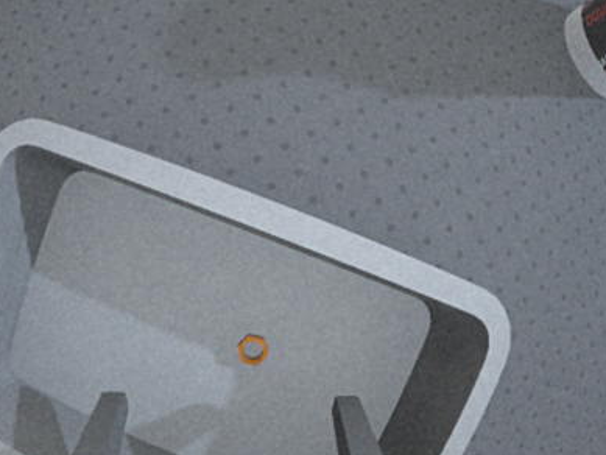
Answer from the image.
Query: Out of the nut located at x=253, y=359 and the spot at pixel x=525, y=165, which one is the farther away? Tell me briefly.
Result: Farther: the spot at pixel x=525, y=165
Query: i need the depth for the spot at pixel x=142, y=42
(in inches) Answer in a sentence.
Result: The spot at pixel x=142, y=42 sits about 5.5 inches away.
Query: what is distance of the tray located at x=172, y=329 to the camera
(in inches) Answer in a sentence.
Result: The depth is 5.2 inches.
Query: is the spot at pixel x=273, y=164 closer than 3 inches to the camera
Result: No
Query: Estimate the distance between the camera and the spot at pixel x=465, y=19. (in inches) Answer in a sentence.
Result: The depth is 6.2 inches.
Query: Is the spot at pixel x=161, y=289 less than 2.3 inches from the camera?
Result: No
